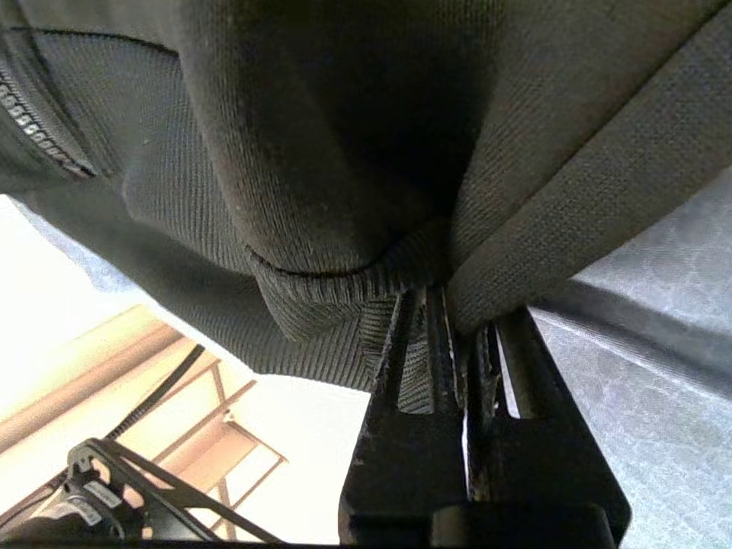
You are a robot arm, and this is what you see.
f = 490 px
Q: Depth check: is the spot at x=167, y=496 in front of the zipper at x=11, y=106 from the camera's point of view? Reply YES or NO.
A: NO
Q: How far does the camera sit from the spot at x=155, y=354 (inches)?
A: About 66.0 inches
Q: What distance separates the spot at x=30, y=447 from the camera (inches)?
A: About 53.8 inches
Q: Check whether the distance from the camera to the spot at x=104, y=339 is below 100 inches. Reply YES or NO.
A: YES
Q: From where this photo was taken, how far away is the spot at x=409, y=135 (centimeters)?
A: About 11.1 centimeters
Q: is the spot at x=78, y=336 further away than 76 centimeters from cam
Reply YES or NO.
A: YES
